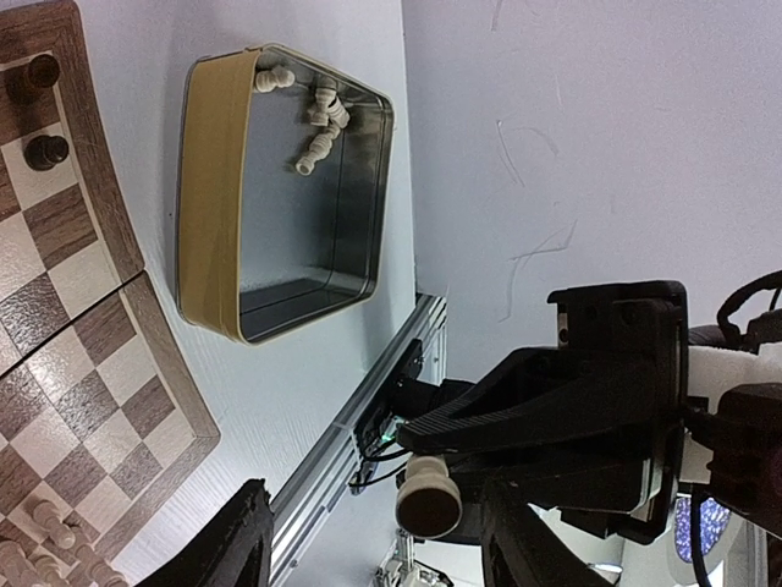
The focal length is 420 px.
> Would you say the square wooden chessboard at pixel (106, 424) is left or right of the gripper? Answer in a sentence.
Aligning the TCP with the square wooden chessboard at pixel (106, 424) requires a shift to the left.
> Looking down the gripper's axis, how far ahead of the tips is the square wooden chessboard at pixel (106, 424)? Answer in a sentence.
The forward offset of the square wooden chessboard at pixel (106, 424) from the gripper's fingertips along the gripper's pointing direction is 7.3 cm.
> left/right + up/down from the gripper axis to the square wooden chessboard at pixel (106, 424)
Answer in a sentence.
To line the gripper up with the square wooden chessboard at pixel (106, 424) in its own frame, it should move 14.8 cm left and 5.9 cm down.
